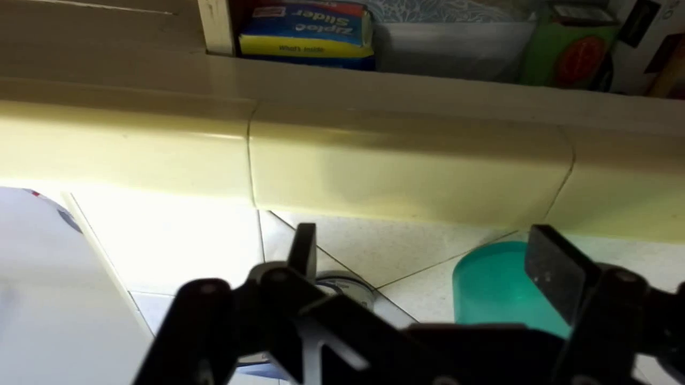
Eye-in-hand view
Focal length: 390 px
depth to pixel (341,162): 19 centimeters.
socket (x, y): Can't see any socket.
